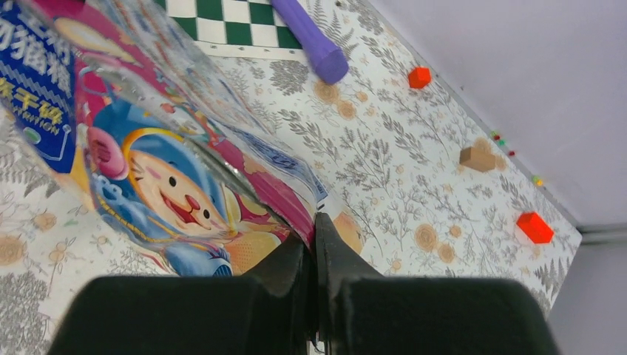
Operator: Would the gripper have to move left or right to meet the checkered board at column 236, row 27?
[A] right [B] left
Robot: [B] left
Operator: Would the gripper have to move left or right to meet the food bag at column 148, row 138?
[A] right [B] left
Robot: [B] left
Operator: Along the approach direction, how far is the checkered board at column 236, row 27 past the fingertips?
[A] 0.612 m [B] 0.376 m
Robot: [B] 0.376 m
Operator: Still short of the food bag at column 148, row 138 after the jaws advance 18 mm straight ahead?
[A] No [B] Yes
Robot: [B] Yes
